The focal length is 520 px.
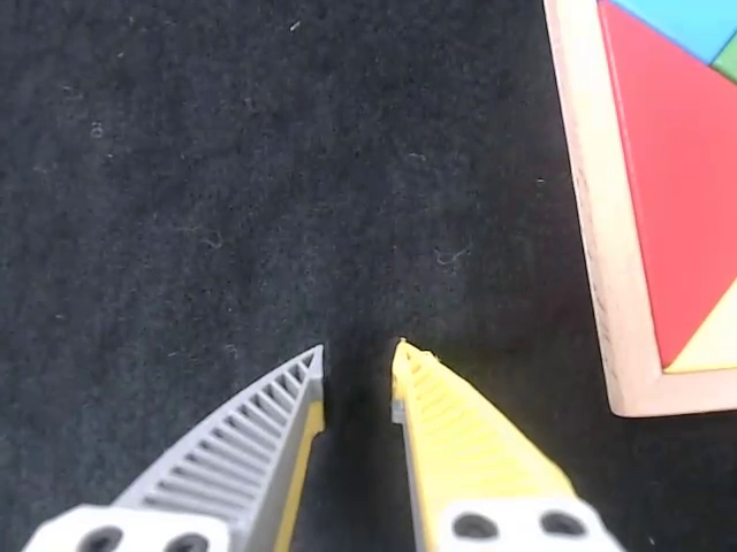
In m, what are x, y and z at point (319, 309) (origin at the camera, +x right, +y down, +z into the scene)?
(-0.010, 0.011, 0.142)

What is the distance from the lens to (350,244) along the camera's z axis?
0.143 metres

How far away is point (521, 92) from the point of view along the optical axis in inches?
5.70

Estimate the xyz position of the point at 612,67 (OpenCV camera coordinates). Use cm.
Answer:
(6.7, -5.3, 13.7)

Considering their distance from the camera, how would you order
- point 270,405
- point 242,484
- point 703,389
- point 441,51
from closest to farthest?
1. point 242,484
2. point 270,405
3. point 703,389
4. point 441,51

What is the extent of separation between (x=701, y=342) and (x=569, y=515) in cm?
7.8

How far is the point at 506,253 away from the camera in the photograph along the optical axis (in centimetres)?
14.0

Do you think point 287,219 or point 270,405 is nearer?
point 270,405

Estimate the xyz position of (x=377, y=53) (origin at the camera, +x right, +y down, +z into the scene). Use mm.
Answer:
(6, -62, 149)

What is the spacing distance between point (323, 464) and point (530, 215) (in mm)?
86

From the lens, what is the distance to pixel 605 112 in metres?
0.136

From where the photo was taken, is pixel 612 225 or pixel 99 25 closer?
pixel 612 225

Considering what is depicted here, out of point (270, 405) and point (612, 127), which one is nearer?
point (270, 405)

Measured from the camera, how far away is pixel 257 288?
143 millimetres

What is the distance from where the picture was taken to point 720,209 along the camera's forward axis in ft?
0.429

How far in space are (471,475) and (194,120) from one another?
0.119 meters

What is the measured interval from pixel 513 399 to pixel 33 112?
0.158 meters

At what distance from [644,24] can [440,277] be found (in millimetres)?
85

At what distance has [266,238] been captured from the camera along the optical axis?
0.475 feet

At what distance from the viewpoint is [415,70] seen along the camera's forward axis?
148 millimetres

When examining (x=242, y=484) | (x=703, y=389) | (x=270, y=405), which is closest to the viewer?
(x=242, y=484)

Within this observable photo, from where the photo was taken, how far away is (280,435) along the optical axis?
0.095 m

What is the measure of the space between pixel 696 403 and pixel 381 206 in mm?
92
